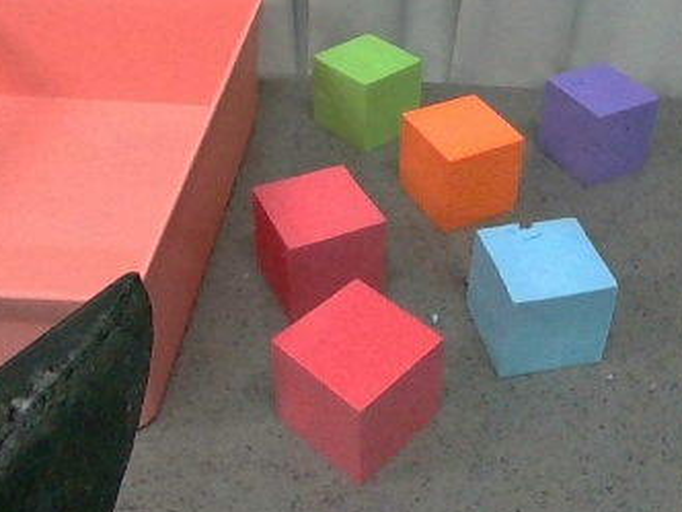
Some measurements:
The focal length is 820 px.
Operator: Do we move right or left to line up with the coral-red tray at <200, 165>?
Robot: left
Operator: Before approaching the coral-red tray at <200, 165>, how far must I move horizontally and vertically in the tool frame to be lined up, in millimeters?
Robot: 127 millimeters to the left, then 164 millimeters down
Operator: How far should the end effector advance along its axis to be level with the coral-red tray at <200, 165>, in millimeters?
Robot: 311 millimeters
